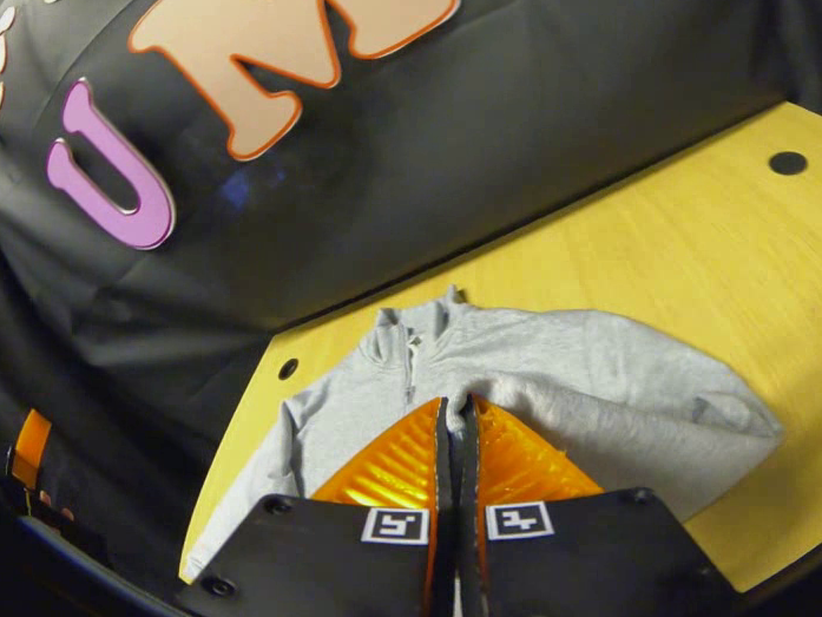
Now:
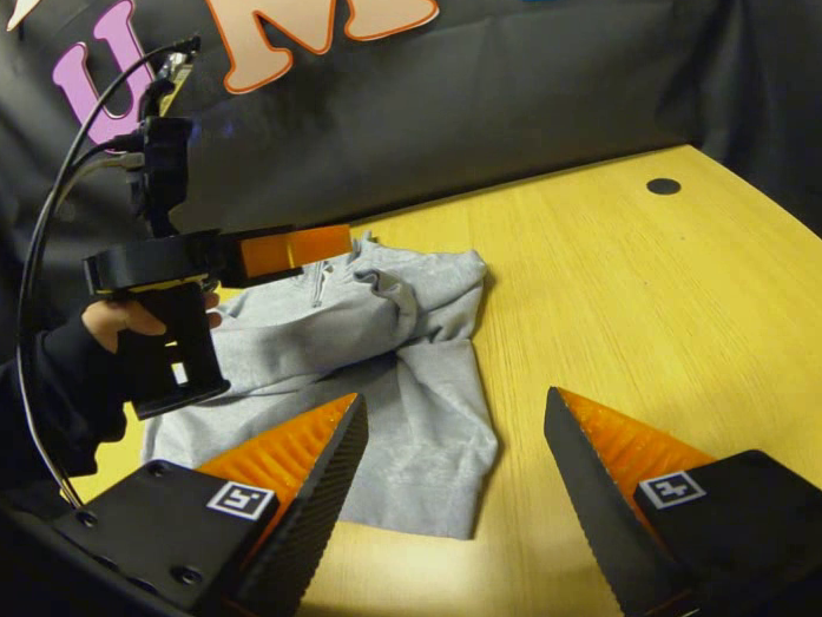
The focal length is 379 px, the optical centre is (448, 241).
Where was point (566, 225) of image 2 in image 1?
[704, 240]
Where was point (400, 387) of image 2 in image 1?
hidden
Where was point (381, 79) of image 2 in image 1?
[417, 99]
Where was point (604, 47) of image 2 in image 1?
[666, 5]
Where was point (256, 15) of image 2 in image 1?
[236, 61]
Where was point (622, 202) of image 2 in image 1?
[749, 193]
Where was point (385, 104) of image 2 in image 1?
[432, 128]
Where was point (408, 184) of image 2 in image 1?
[489, 218]
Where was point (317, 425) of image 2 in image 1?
moved
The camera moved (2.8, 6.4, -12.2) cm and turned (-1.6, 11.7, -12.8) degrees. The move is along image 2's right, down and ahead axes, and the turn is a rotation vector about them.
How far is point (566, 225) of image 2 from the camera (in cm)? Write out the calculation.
In image 1: (704, 240)
Lens distortion: too large to triangulate
Estimated depth: about 50.5 cm
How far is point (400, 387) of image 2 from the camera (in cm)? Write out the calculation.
In image 1: hidden, so can't triangulate
Estimated depth: about 33.1 cm
